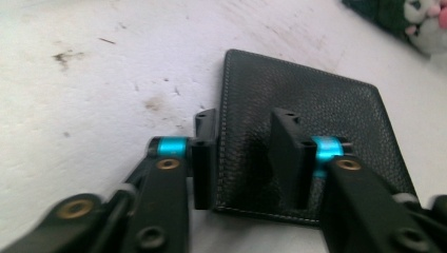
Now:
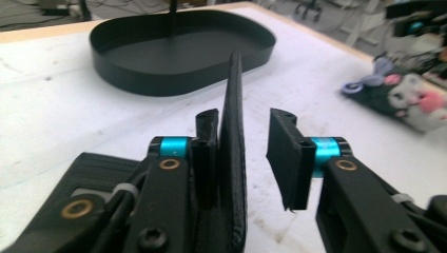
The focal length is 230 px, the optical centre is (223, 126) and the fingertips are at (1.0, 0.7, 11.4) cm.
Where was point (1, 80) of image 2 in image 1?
out of view
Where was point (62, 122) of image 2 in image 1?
out of view
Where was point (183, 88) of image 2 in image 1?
out of view
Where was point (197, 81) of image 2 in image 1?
out of view
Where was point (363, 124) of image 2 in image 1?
[366, 42]
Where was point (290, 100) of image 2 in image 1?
[278, 1]
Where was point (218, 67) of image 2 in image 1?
out of view
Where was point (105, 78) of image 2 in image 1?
out of view
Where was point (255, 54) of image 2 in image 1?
out of view
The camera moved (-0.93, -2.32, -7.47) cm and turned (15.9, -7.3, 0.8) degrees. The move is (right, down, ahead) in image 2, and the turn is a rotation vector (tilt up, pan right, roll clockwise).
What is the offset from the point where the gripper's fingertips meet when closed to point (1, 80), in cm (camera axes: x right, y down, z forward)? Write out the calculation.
Match in image 1: out of view, so can't triangulate
Estimated depth ≈ 22.8 cm
Right of the camera ≈ -22.2 cm
Down from the camera ≈ -4.6 cm
From the fingertips = (right, down, depth) - fingertips = (-22.2, -4.6, 22.8) - (1.0, 0.7, 11.4) = (-23.2, -5.3, 11.4) cm
Is that point where the fingertips would close? no
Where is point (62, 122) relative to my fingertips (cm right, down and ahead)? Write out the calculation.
Match in image 1: out of view, so can't triangulate
Estimated depth ≈ 20.6 cm
Right of the camera ≈ -14.6 cm
Down from the camera ≈ -0.3 cm
From the fingertips = (right, down, depth) - fingertips = (-14.6, -0.3, 20.6) - (1.0, 0.7, 11.4) = (-15.6, -1.0, 9.2) cm
Is that point where the fingertips would close? no
